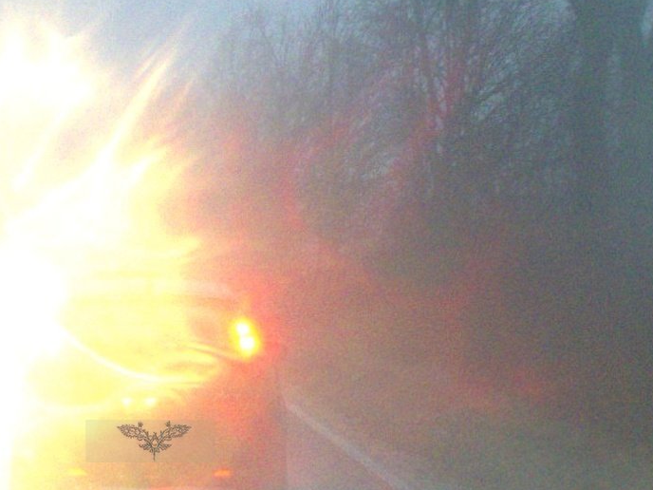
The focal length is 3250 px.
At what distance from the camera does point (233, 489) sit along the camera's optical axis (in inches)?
727

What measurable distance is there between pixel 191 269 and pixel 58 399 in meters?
1.06

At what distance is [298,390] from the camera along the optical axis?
18.6 metres

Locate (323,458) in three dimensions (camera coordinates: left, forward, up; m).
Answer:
(0.02, 18.50, -1.20)

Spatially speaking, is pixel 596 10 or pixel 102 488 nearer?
pixel 102 488

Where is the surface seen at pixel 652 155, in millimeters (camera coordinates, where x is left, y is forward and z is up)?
(-3034, 30540, 832)

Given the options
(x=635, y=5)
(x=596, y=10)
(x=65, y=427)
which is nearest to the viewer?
(x=65, y=427)

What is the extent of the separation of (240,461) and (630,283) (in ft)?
42.0

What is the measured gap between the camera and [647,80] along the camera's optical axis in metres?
30.8

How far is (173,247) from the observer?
734 inches

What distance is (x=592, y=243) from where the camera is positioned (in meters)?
37.0

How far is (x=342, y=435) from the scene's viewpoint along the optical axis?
18.5 meters

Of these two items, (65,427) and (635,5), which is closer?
(65,427)

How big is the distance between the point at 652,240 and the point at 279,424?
41.7 feet

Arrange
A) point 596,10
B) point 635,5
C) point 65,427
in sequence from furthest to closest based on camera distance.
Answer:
point 596,10
point 635,5
point 65,427

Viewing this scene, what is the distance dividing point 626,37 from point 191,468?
44.2ft

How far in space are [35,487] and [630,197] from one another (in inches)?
519

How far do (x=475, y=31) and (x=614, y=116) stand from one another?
22592 millimetres

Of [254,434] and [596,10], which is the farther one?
[596,10]

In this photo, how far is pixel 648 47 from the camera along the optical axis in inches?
1208

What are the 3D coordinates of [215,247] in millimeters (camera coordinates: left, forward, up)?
(628, 18556, -14)

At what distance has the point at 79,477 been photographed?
18.5 meters

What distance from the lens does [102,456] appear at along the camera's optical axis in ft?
60.5
